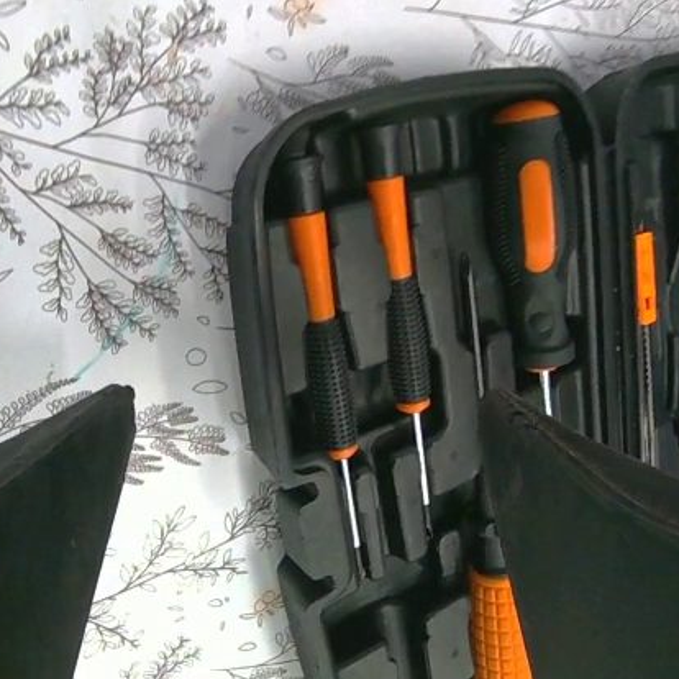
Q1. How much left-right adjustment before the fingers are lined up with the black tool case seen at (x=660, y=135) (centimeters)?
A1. Right by 15.8 cm.

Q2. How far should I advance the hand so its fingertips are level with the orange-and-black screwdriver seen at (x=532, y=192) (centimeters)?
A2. ~9.0 cm.

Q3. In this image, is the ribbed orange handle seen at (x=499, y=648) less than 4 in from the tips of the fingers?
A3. Nope.

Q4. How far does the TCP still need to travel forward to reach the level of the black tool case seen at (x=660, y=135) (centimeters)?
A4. ~16.5 cm.

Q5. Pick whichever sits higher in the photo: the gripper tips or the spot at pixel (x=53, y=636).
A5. The gripper tips.

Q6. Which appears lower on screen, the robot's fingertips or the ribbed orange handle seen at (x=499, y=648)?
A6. The ribbed orange handle seen at (x=499, y=648).

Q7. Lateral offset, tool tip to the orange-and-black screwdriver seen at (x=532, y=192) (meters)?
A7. Right by 0.076 m.

